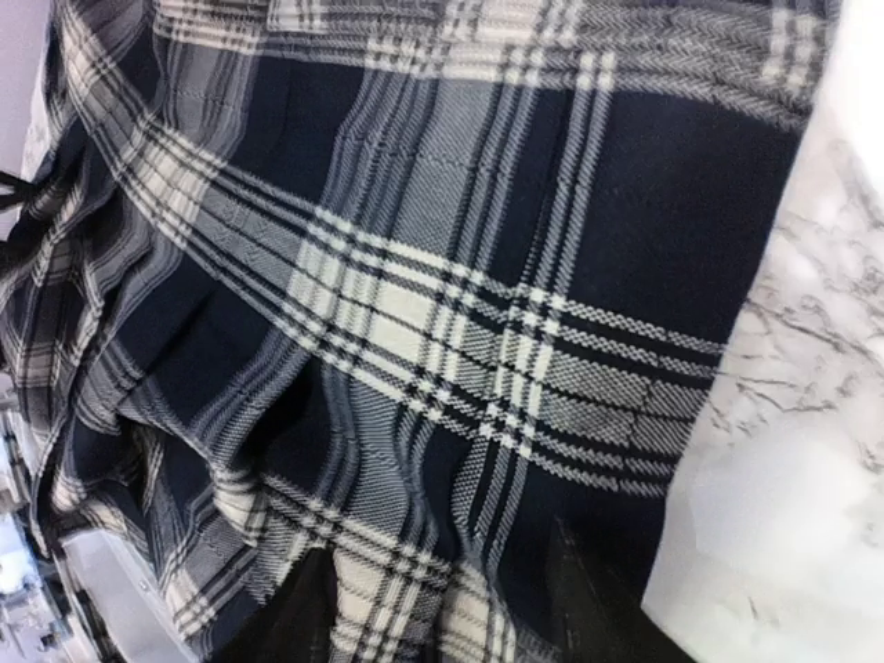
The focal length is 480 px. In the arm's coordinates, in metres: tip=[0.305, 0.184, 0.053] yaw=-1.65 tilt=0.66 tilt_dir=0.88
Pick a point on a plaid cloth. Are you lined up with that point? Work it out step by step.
Plaid cloth: pixel (376, 282)
Going straight down, the gripper lands at: (478, 530)
Offset right in the picture ≈ -0.031 m
Offset up in the picture ≈ 0.061 m
Picture right, in the arm's axes = (cos(yaw), sin(yaw)) = (cos(-1.65), sin(-1.65)) = (-0.079, -0.997)
Picture up, in the arm's axes = (-sin(yaw), cos(yaw)) = (0.997, -0.079)
Move = offset right × picture right + offset up × picture up = -0.031 × (-0.079, -0.997) + 0.061 × (0.997, -0.079) = (0.063, 0.026) m
Target = tip + move = (0.305, 0.184) + (0.063, 0.026) = (0.368, 0.210) m
Length of the move = √(0.063² + 0.026²) = 0.068 m
Lined up (within 0.02 m)? 0.068 ≥ 0.02, so no
